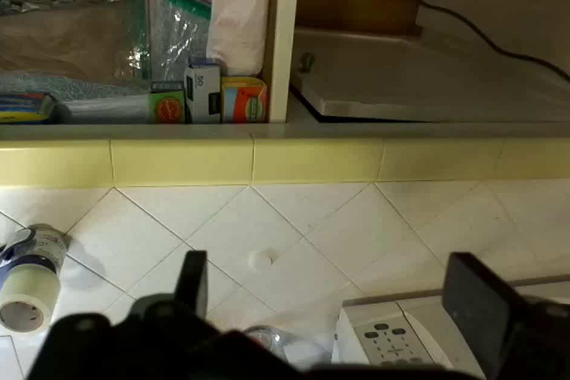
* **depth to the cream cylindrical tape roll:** 44.8 centimetres
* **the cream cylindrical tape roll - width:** 5.7 centimetres
